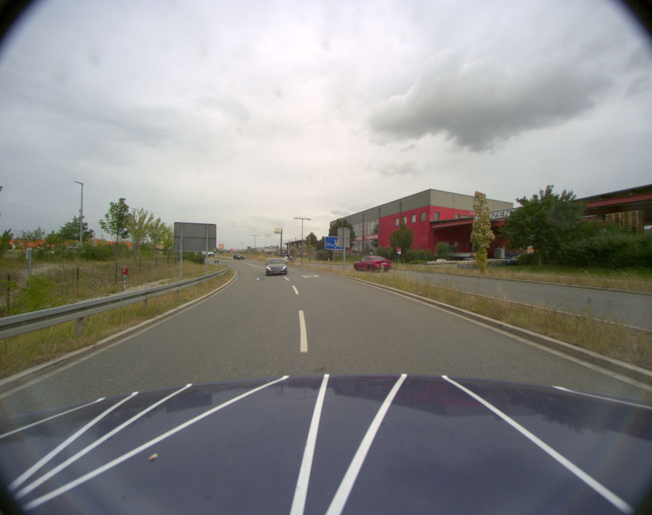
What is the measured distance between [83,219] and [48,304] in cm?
3119

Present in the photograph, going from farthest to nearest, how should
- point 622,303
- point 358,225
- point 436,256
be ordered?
point 358,225, point 436,256, point 622,303

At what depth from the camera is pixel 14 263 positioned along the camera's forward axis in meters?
12.5

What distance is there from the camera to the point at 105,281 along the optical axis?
13.7 m

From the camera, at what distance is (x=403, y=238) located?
112ft

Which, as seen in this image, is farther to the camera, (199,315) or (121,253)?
(121,253)

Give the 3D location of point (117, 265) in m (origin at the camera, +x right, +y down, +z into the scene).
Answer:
(-16.32, 0.45, 17.79)

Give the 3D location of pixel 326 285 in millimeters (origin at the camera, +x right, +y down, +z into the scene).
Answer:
(-23, 1412, 12544)

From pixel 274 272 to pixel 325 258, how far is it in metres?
38.4

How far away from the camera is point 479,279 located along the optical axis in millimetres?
13457

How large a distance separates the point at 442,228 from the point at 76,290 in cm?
4155

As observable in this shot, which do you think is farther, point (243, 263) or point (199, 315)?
point (243, 263)

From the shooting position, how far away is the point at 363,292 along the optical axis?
987 cm

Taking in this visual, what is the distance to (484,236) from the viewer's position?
15632mm

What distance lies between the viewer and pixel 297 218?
32287mm

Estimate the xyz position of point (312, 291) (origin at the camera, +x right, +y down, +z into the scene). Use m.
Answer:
(-0.69, 1.50, 10.90)

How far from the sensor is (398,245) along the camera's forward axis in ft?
116

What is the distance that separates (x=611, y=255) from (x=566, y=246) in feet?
7.39

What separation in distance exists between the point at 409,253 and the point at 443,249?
461 centimetres

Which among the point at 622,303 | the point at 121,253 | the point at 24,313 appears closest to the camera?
the point at 622,303

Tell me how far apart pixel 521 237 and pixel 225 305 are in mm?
21634

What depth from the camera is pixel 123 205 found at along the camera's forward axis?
23238 millimetres
